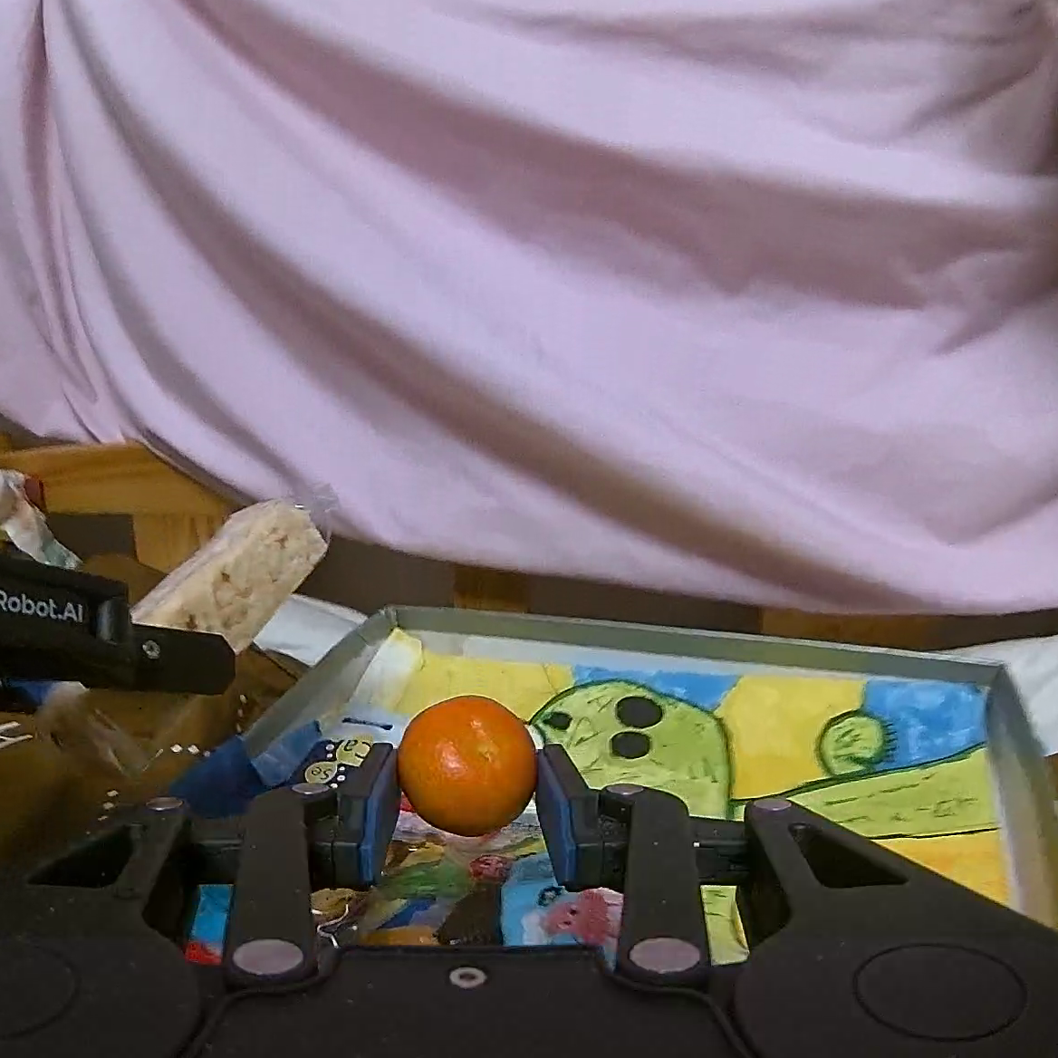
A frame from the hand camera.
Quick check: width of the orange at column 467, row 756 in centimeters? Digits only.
2.8

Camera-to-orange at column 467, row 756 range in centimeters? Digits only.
13.3

